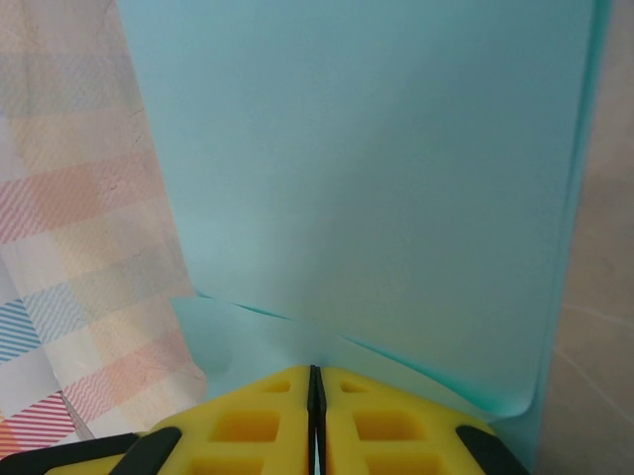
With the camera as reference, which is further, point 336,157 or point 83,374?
point 83,374

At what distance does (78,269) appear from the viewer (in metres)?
0.234

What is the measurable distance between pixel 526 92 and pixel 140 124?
103 millimetres

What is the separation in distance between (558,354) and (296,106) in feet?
0.185

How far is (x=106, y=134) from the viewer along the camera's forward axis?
13.3 cm

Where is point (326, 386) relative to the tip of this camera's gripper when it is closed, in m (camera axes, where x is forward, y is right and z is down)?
(-0.015, 0.001, -0.006)

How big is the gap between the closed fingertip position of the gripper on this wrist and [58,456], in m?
0.087

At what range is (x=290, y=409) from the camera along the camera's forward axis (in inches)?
2.72

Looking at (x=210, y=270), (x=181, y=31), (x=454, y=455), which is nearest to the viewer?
(x=454, y=455)

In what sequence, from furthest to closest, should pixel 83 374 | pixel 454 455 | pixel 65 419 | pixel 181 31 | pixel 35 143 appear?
pixel 65 419, pixel 83 374, pixel 35 143, pixel 181 31, pixel 454 455

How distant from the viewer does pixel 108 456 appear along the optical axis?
0.118 metres

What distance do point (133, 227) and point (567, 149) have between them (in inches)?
5.54

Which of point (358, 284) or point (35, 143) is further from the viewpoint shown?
point (35, 143)

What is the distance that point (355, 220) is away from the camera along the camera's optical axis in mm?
69

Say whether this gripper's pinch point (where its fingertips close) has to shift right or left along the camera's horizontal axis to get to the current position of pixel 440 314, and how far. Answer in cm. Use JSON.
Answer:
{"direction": "right", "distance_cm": 2.0}

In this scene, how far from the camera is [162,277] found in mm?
143

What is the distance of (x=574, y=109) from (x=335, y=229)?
0.041m

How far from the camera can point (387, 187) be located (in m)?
0.062

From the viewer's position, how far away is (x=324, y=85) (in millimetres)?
64

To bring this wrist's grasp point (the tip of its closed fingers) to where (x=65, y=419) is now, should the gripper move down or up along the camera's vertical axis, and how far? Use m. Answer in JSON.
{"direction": "down", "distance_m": 0.276}

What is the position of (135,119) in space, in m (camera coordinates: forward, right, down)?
(0.114, -0.052, -0.035)

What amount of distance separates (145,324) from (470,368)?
154 mm

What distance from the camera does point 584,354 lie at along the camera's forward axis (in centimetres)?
5.0

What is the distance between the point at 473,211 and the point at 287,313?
5.3 cm

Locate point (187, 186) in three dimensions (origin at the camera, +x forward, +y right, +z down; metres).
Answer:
(0.106, -0.034, -0.014)

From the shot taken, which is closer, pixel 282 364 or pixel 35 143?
pixel 282 364

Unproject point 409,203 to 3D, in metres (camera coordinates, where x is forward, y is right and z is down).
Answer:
(0.061, 0.015, -0.006)
